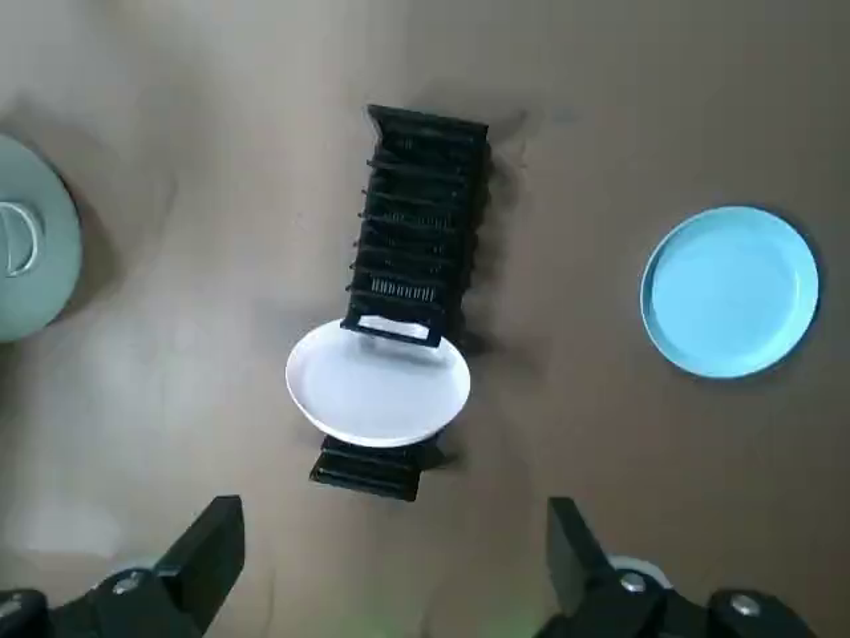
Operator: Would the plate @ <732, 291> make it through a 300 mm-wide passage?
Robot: Yes.
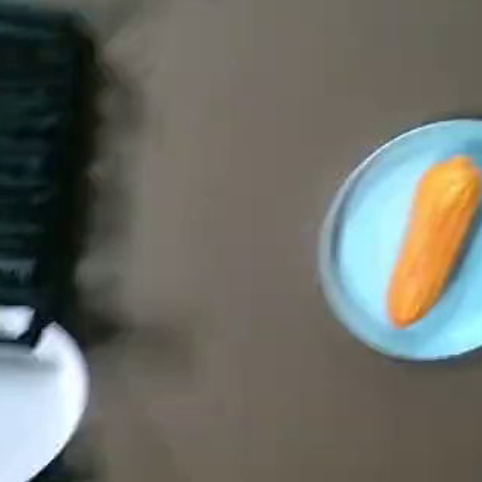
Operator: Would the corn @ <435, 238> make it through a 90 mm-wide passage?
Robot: Yes.
